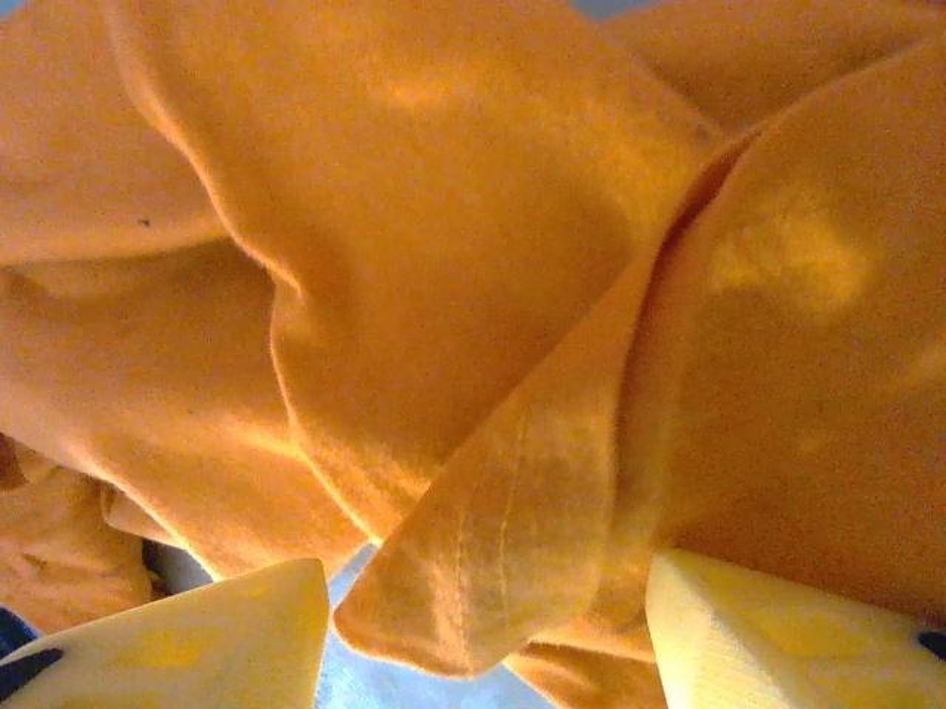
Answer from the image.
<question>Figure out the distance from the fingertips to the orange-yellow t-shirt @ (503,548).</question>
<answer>0.5 in</answer>
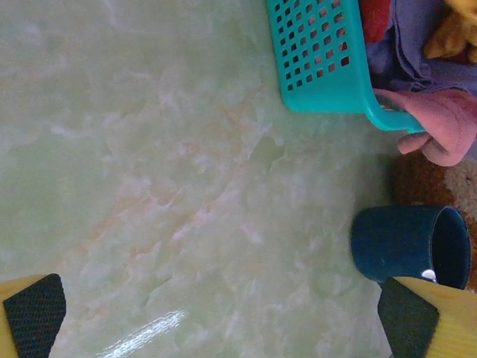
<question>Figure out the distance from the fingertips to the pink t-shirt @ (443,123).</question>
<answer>9.7 in</answer>
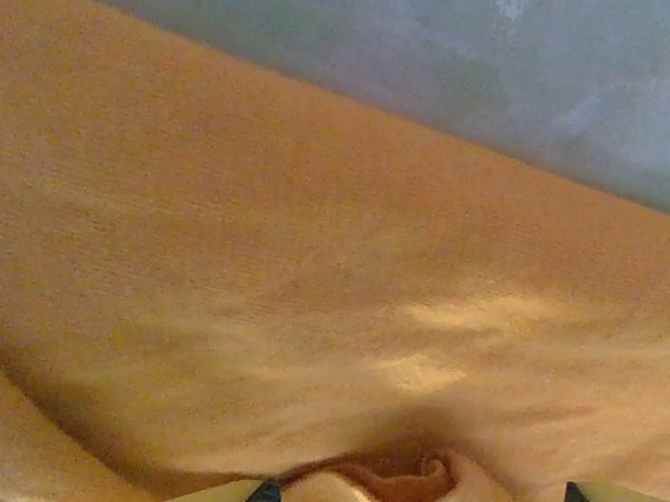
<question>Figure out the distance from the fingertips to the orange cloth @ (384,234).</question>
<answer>1.6 in</answer>
